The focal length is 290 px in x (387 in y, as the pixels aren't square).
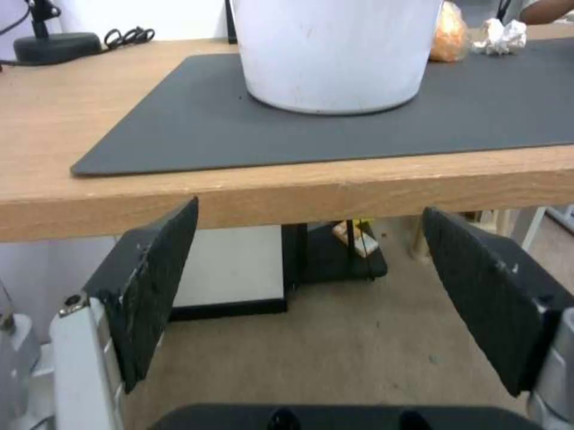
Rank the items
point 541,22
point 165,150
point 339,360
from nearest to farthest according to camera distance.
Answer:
point 165,150
point 339,360
point 541,22

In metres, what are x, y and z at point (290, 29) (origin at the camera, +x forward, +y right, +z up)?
(0.227, 0.004, 0.109)

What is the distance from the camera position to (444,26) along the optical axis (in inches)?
15.60

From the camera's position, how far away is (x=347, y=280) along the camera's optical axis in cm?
128.4

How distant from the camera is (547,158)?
0.193m

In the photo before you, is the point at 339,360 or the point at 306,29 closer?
the point at 306,29

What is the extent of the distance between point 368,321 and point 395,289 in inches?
7.80

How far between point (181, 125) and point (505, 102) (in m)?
0.299

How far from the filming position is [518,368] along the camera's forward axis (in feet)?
0.256

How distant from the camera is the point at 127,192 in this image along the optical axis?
180 mm

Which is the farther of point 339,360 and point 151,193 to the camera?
point 339,360

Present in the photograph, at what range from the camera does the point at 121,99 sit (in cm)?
33.3

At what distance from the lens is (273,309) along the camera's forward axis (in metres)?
1.182

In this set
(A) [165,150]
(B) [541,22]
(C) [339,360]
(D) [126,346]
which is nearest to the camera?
(D) [126,346]

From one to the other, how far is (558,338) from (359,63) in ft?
0.654

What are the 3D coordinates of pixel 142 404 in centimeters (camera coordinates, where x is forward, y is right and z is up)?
(94.6, -47.5, -46.9)

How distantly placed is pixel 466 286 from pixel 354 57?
0.174 m

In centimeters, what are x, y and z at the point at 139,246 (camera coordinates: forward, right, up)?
(9.3, -4.7, -0.8)

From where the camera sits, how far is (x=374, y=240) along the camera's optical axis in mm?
1323

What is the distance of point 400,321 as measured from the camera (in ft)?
3.675

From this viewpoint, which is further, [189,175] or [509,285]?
[189,175]

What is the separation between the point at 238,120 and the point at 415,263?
1293 millimetres
